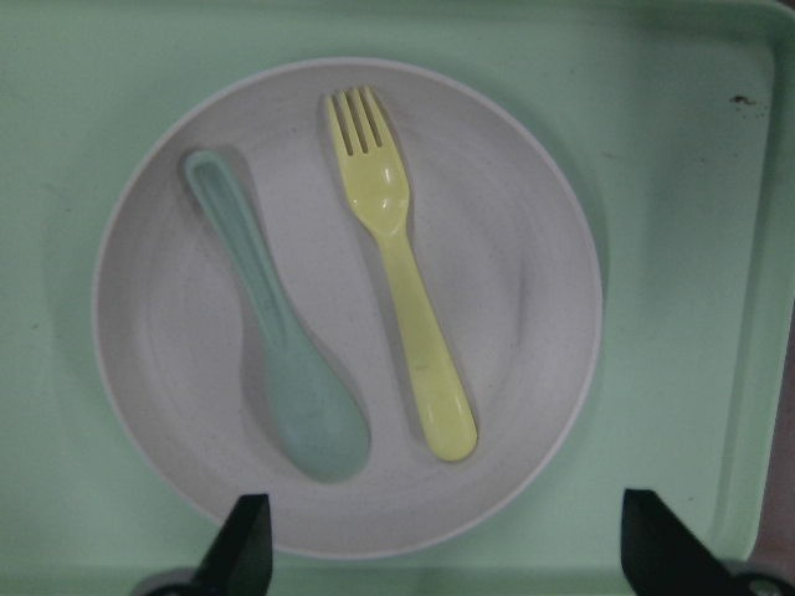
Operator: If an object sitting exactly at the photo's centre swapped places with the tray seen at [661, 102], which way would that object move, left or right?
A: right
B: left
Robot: A
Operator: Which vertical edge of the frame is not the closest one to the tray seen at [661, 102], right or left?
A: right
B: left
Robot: B
